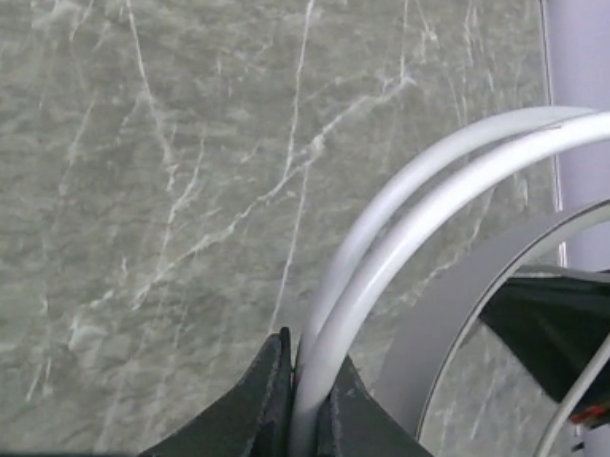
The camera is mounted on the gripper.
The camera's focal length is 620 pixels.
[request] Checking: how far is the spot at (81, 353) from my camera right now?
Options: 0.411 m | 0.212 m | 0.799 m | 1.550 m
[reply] 0.411 m
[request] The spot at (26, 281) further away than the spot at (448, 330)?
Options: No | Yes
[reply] Yes
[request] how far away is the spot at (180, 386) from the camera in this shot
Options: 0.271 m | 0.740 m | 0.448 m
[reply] 0.448 m
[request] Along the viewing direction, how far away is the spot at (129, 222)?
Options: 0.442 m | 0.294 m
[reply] 0.442 m
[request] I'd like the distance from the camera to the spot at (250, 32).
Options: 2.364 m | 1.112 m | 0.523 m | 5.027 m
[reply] 0.523 m
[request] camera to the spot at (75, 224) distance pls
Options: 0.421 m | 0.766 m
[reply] 0.421 m
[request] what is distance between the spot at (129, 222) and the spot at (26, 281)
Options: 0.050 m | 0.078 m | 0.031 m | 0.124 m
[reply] 0.078 m
